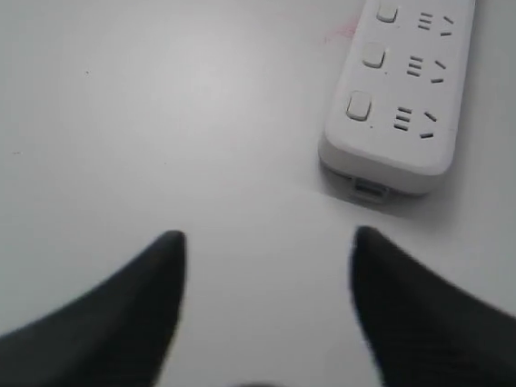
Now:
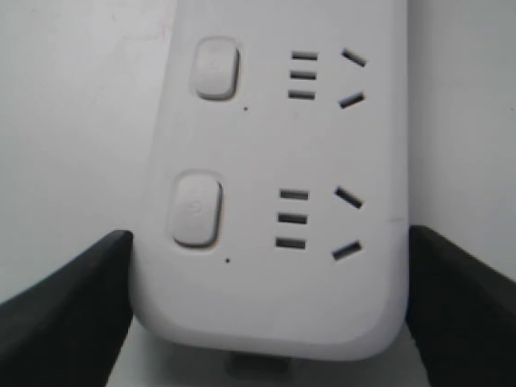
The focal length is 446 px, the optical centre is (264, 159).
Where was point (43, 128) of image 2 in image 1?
[259, 76]
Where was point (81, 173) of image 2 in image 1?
[275, 99]
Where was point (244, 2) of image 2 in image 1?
[381, 34]
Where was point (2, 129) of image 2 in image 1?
[240, 72]
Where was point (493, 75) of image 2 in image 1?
[493, 108]
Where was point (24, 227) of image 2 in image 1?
[245, 114]
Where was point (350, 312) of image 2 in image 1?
[408, 150]
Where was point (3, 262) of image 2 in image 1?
[233, 125]
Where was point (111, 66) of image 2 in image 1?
[296, 58]
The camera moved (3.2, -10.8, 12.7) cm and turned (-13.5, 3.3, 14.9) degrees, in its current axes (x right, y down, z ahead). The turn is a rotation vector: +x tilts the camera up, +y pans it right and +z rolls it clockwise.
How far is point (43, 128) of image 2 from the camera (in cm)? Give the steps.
In image 1: (259, 76)
Lens distortion: small
With the camera's turn undone = (259, 76) rotated by (13.5, -3.3, -14.9) degrees = (195, -31)
Disparity in y = -31 - 128 = -159 px
Pixels from centre = -31 - 159 = -190 px
Depth = (focal length · move down - pixels from centre · move ahead) / disparity = (446 · (-10.8) - (-190) · 12.7) / (-159) = (-4816.8 - (-2413)) / (-159) = -2403.8 / (-159) = 15.1 cm
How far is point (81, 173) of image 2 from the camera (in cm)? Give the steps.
In image 1: (275, 99)
Lens distortion: small
With the camera's turn undone = (275, 99) rotated by (13.5, -3.3, -14.9) degrees = (218, -10)
Disparity in y = -10 - 173 = -183 px
Pixels from centre = -10 - 159 = -169 px
Depth = (focal length · move down - pixels from centre · move ahead) / disparity = (446 · (-10.8) - (-169) · 12.7) / (-183) = (-4816.8 - (-2146.3)) / (-183) = -2670.5 / (-183) = 14.6 cm
